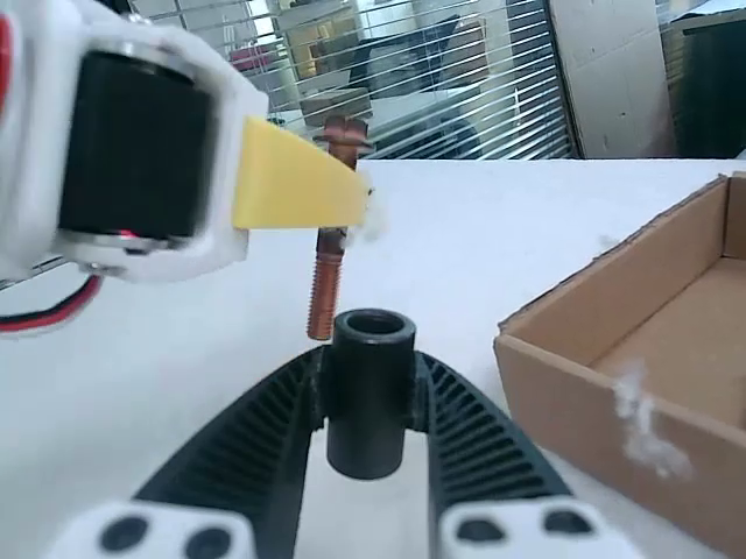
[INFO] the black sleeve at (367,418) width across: 0.021 metres.
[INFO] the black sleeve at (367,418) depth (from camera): 0.116 metres.
